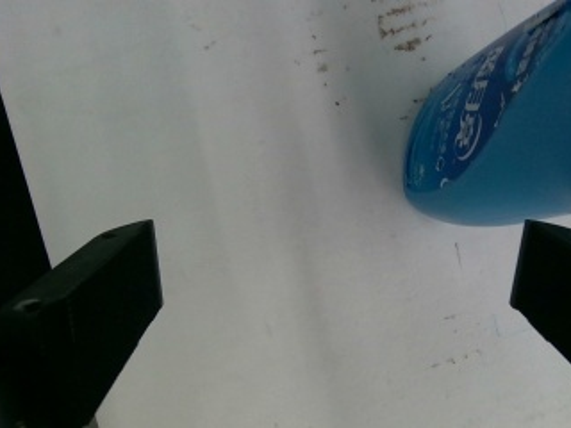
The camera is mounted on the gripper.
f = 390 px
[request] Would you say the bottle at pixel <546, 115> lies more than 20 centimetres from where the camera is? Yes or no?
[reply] No.
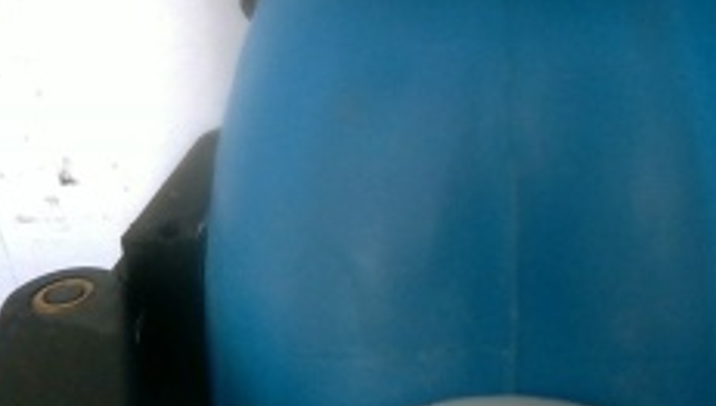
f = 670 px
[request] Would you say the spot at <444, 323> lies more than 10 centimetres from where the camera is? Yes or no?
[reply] No.
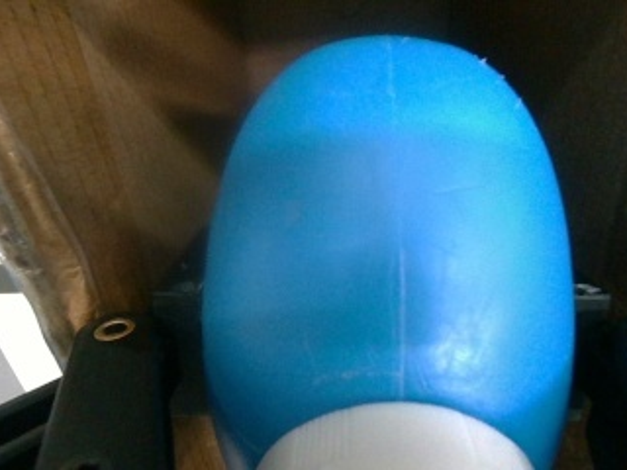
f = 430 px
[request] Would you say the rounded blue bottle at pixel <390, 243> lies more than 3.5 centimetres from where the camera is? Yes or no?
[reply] Yes.
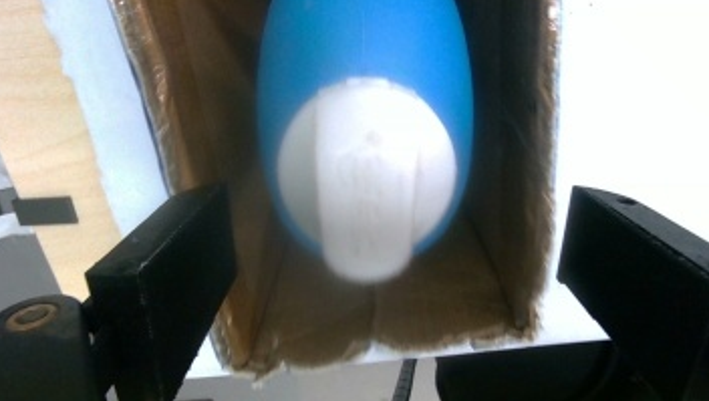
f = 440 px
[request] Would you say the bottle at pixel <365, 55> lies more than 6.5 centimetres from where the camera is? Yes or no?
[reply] Yes.
